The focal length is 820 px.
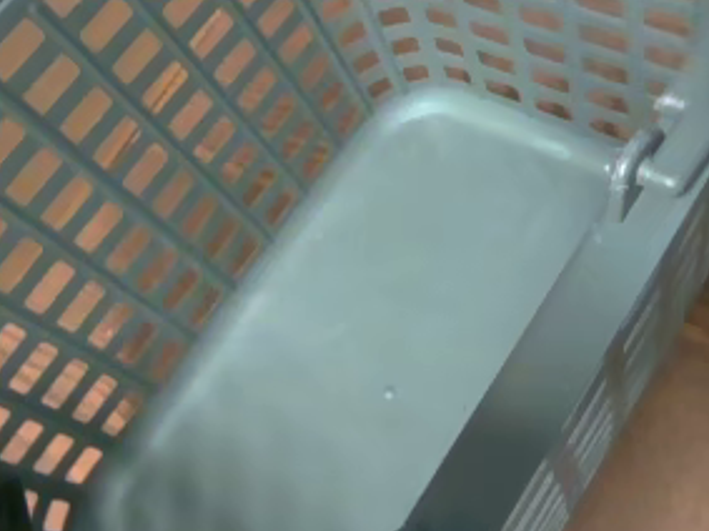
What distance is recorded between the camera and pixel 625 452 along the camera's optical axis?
0.414 m

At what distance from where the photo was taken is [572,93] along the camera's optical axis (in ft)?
1.422

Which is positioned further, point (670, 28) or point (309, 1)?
point (309, 1)

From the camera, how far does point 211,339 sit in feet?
1.621

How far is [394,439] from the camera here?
438mm

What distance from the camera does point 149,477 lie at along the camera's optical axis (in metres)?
0.481

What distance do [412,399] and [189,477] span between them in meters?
0.135

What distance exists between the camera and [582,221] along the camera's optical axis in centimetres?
44.8

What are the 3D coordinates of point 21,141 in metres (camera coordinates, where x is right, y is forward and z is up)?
(-0.143, 0.357, 0.054)

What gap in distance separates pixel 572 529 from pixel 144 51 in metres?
0.312

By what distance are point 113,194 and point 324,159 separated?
14.4 centimetres

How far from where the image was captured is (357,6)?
453 millimetres

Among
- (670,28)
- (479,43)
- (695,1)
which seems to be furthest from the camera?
(479,43)

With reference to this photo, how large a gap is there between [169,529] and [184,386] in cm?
7.9

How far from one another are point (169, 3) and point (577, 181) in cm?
24.1

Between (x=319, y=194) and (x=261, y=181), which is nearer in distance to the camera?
(x=261, y=181)

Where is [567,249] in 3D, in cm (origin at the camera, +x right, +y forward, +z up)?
(11.9, 44.6, 0.9)

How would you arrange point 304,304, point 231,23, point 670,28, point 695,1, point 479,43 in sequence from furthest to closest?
1. point 304,304
2. point 479,43
3. point 231,23
4. point 670,28
5. point 695,1

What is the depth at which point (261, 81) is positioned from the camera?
17.29 inches

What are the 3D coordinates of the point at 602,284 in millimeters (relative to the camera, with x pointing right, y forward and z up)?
(50, 161, -4)

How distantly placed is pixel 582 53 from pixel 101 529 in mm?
368

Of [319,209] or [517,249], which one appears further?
[319,209]

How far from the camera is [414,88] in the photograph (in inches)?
19.99
